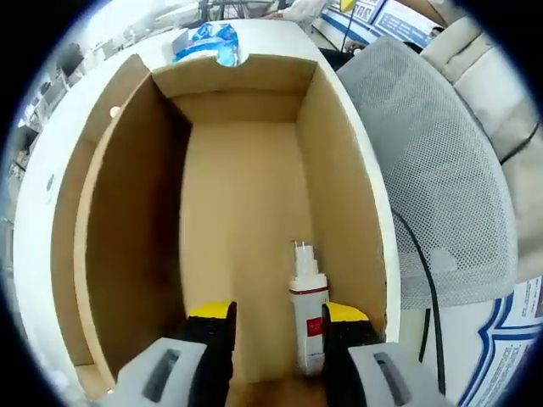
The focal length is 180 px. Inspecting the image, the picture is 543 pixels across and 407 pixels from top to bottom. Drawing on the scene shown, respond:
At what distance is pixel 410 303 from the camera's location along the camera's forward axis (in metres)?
0.164

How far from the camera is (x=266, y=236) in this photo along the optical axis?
6.15 inches

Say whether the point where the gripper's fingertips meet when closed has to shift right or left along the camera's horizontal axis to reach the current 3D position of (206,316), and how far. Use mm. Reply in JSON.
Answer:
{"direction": "left", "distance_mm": 37}

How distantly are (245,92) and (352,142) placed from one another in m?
0.119

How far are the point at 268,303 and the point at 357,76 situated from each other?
378 mm

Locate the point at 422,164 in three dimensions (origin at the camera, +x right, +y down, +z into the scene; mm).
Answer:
(187, -75, 171)

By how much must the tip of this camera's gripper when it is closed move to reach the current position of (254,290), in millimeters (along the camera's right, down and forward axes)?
(-19, 9, 19)

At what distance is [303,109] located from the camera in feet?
0.527

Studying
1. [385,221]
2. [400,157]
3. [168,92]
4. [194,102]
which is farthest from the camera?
[400,157]

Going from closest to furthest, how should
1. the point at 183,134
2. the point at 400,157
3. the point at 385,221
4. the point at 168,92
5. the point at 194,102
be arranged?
the point at 385,221 < the point at 168,92 < the point at 194,102 < the point at 183,134 < the point at 400,157

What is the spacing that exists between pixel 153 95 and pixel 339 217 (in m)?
0.189

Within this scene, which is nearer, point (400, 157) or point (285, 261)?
point (285, 261)

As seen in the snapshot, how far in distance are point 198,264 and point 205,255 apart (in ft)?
0.034

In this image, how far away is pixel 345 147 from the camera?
0.322 feet

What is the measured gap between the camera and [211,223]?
0.150m

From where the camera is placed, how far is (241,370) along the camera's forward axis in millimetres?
122

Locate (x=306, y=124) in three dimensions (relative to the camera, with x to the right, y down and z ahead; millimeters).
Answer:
(26, -95, 157)

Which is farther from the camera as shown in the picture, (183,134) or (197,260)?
(183,134)

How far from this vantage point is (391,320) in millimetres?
65

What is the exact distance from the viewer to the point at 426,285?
0.499 feet

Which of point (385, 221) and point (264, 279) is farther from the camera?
point (264, 279)

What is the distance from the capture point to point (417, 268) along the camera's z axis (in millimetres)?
169

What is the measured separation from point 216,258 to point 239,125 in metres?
0.145

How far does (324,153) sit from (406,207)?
0.153m

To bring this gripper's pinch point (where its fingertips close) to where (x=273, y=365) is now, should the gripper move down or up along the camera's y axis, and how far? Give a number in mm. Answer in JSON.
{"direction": "down", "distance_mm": 84}

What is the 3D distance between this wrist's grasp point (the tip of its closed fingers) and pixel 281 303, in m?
0.029

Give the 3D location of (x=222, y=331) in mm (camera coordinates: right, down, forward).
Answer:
(-27, 52, 70)
